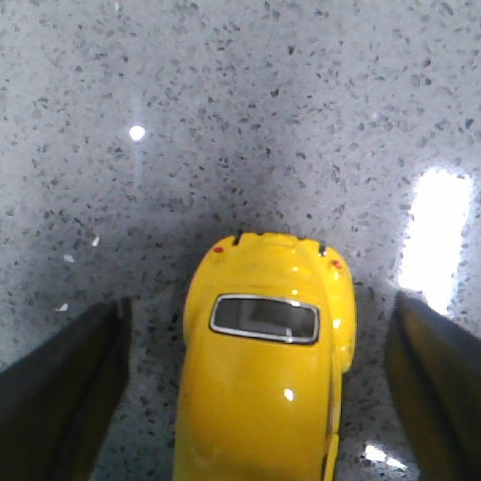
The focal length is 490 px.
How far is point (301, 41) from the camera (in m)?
0.153
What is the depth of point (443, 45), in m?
0.147
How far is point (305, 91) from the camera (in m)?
0.152
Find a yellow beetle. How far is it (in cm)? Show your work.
Pixel: (270, 320)
Edge pixels: (187, 354), (350, 366)
Span in the image = sqrt((350 - 187)^2 + (366 - 354)^2) = 163 px
True span: about 4.2 cm
Depth = focal length * true span / span in the image = 490 * 4.2 / 163 = 12.6 cm
